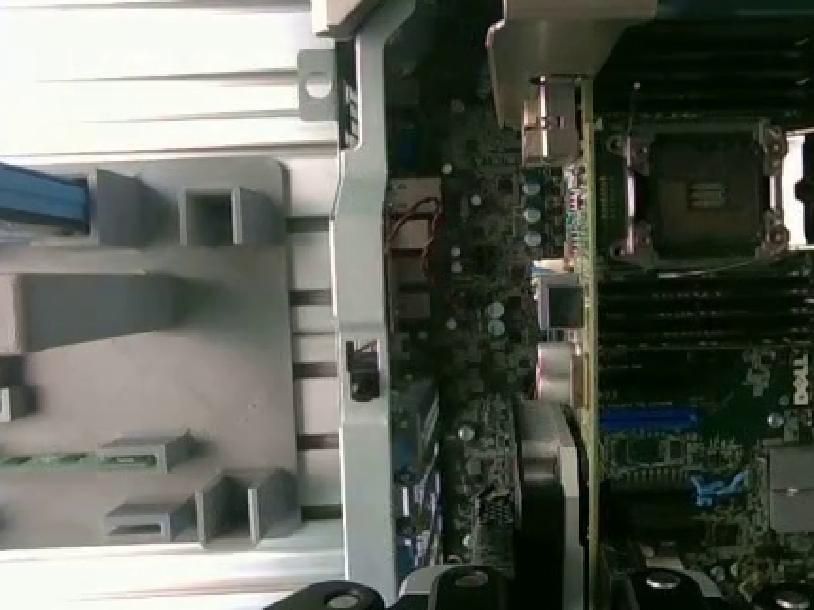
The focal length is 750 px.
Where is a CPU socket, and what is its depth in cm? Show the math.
Location: (703, 182)
Edges: (625, 195), (780, 195)
Apparent size = 780 - 625 = 155 px
Actual size: about 8.1 cm
Depth = focal length * actual size / apparent size = 750 * 8.1 / 155 = 39.2 cm
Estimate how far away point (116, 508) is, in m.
0.404
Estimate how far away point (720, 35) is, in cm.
38.7
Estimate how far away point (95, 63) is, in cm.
40.3
